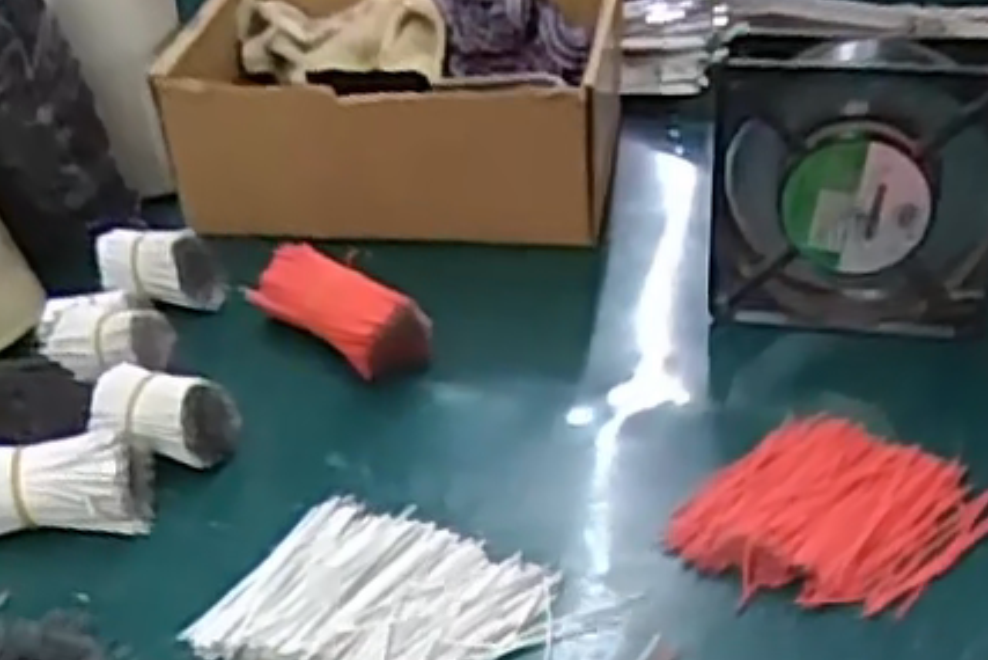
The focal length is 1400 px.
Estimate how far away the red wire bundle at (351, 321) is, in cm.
62.0
